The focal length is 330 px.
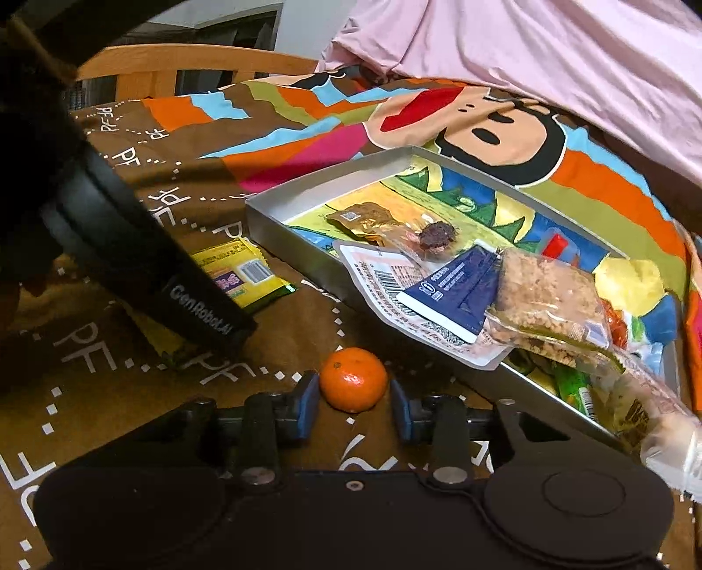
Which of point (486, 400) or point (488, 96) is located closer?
point (486, 400)

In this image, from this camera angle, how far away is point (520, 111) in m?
0.442

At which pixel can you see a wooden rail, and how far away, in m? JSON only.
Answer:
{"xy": [184, 66], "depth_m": 0.439}

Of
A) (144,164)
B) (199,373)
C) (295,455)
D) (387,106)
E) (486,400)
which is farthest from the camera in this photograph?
(387,106)

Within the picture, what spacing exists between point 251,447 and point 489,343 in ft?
0.422

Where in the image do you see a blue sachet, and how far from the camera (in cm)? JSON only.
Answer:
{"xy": [456, 290], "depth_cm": 18.5}

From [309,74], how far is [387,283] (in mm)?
706

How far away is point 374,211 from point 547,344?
19.7cm

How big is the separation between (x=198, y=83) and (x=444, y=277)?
65.5 centimetres

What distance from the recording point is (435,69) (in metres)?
0.603

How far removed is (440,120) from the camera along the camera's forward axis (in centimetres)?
40.6

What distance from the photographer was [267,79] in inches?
22.06

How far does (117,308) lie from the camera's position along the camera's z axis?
0.474 ft

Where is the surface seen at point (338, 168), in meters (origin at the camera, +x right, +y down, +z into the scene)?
(-0.018, -0.135, 0.313)

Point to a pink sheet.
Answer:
(549, 48)

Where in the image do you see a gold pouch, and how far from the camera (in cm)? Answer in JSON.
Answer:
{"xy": [367, 217], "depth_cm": 28.4}

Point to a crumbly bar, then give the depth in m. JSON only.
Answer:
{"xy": [546, 298], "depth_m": 0.174}

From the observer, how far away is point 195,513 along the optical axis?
41 millimetres

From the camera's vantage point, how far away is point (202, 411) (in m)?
0.082

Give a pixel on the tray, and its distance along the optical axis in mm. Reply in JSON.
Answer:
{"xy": [285, 228], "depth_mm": 220}

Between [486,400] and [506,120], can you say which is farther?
[506,120]

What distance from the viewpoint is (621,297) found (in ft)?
0.831

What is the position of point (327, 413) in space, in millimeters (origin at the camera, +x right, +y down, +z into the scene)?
(-12, 48, 136)
